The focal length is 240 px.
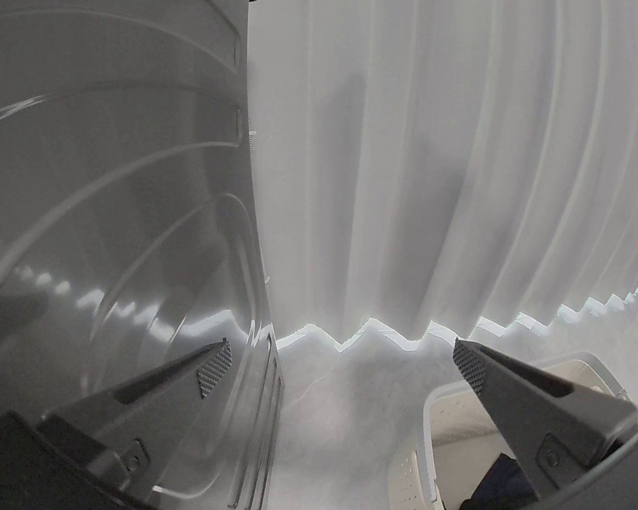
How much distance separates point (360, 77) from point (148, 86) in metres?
0.36

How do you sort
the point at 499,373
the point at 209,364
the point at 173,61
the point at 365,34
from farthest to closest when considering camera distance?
the point at 365,34 > the point at 173,61 > the point at 209,364 > the point at 499,373

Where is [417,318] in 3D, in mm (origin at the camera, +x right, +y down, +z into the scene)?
(284, 191, 668)

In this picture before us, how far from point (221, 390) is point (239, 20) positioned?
15.54 inches

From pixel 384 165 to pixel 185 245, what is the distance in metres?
0.43

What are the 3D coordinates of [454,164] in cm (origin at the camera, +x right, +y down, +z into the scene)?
(27.9, -18.2, 42.7)

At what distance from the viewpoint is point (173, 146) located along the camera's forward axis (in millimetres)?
140

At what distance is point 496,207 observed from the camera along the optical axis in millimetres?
493

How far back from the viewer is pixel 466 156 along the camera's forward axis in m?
0.40

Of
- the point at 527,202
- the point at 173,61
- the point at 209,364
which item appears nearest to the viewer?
the point at 209,364

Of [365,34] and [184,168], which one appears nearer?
[184,168]

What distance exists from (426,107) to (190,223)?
49.2 cm

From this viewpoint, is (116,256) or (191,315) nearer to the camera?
(116,256)

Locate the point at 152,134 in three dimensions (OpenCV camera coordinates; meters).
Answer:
(-0.101, -0.069, 0.117)

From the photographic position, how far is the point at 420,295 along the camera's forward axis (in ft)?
2.07

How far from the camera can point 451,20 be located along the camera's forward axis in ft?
0.94

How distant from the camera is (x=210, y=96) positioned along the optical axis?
17.2 cm

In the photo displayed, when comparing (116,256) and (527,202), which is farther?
(527,202)

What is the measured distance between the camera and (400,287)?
26.32 inches

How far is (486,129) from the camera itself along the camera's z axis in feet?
1.20

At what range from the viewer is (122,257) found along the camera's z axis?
109 mm

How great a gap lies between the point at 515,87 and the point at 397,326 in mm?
730

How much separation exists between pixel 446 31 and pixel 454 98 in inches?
5.61
